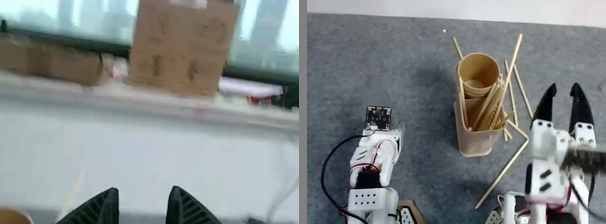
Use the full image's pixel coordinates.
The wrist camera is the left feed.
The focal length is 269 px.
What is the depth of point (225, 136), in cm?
53.6
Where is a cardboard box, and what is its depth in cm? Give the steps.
Pixel: (185, 45)
Endpoints: (134, 33), (228, 51)
Apparent span = sqrt((228 - 134)^2 + (51 - 33)^2) = 96 px
True span ≈ 16.7 cm
Distance from the camera = focal length * true span / apparent span = 269 * 16.7 / 96 = 46.8 cm
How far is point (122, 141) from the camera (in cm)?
51.5
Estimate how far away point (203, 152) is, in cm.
54.2
